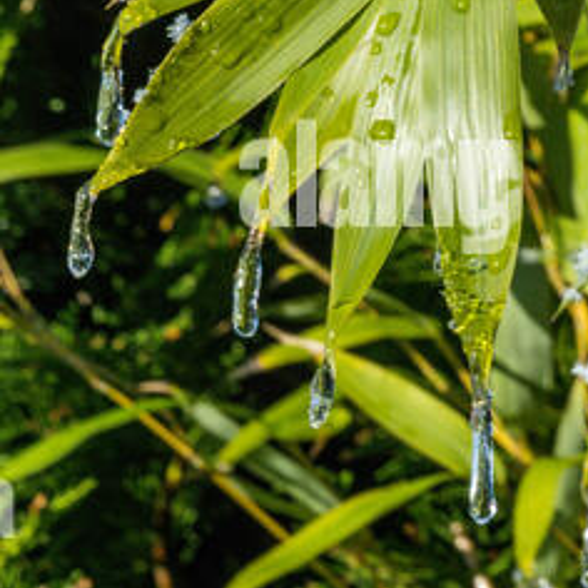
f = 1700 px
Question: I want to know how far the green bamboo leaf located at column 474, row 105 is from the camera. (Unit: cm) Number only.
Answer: 30.4

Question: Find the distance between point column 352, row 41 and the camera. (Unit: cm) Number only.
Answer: 31.9

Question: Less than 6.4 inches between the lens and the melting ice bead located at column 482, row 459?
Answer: no

